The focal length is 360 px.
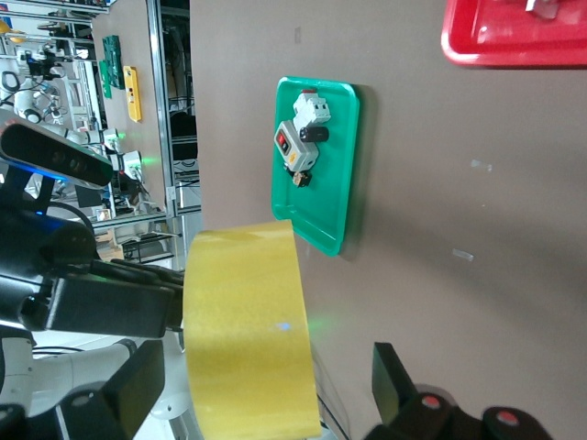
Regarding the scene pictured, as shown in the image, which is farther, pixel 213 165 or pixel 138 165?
pixel 138 165

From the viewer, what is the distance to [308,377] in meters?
0.142

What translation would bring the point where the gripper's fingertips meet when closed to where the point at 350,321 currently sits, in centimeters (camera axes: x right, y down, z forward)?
(12.8, 15.3, 59.3)

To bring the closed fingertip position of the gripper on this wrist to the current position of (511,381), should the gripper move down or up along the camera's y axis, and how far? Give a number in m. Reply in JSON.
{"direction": "down", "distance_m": 0.157}

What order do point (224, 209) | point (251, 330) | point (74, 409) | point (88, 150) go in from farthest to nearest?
point (224, 209)
point (88, 150)
point (251, 330)
point (74, 409)

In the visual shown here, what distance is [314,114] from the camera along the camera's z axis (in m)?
0.672

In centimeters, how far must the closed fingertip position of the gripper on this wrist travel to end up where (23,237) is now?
16.4

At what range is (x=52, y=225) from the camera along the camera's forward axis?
218 mm

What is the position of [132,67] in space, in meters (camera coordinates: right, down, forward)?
(-1.035, -0.977, 2.231)

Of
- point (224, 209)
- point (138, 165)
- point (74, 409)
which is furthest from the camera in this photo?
point (138, 165)

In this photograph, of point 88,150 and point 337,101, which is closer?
point 88,150

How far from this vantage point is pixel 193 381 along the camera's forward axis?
146 millimetres

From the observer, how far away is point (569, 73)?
363mm

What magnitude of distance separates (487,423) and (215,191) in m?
1.285

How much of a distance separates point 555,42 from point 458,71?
0.114 m

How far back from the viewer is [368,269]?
0.681 meters

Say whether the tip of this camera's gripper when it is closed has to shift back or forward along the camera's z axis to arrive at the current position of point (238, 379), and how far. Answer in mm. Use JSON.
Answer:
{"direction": "back", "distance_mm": 19}

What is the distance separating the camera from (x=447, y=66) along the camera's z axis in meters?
0.473

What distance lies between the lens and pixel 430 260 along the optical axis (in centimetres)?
55.4

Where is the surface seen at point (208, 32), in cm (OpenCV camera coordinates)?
(-28.0, -60.8, 113.2)

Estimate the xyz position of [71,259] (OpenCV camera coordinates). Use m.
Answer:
(-0.139, 0.024, 0.218)

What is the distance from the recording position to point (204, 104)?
4.200ft

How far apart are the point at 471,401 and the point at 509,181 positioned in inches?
13.28

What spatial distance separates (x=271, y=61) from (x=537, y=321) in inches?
29.21

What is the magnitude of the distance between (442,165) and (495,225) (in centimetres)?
11.0

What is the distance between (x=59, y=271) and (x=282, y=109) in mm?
654

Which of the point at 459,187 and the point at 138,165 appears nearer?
the point at 459,187
